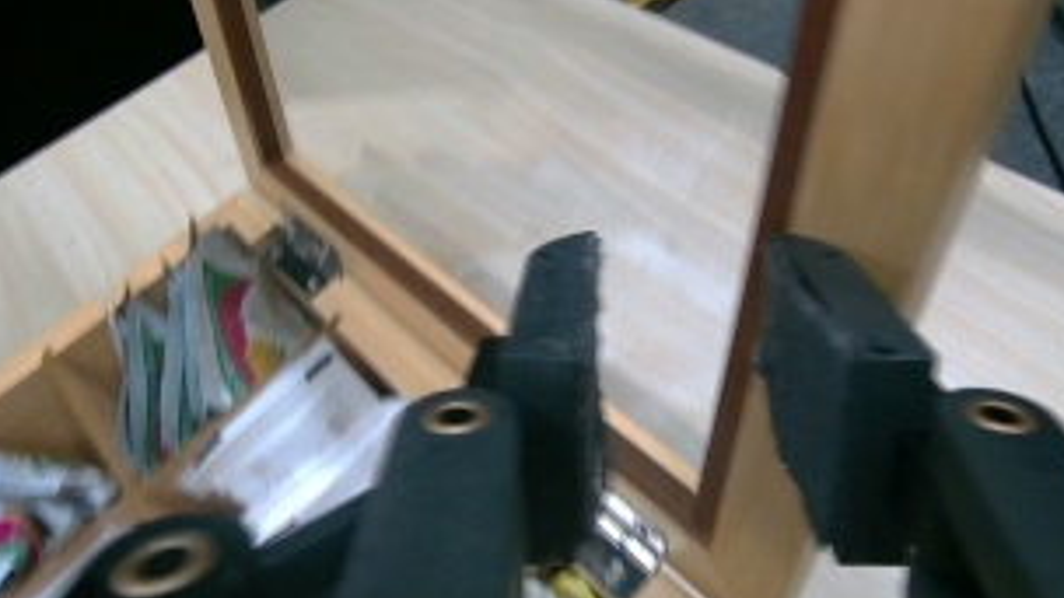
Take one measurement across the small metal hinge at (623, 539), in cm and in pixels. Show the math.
Physical size: about 1.8 cm
Edge pixels: (593, 574), (642, 519)
Apparent size = sqrt((642 - 593)^2 + (574 - 519)^2) = 74 px
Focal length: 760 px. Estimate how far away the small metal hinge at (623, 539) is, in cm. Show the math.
Distance from the camera = focal length * physical size / apparent size = 760 * 1.8 / 74 = 18.5 cm
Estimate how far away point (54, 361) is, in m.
0.24
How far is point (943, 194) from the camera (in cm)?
8.5
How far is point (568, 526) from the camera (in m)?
0.08
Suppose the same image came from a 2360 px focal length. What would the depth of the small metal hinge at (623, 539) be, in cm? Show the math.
Distance from the camera = focal length * physical size / apparent size = 2360 * 1.8 / 74 = 57.4 cm
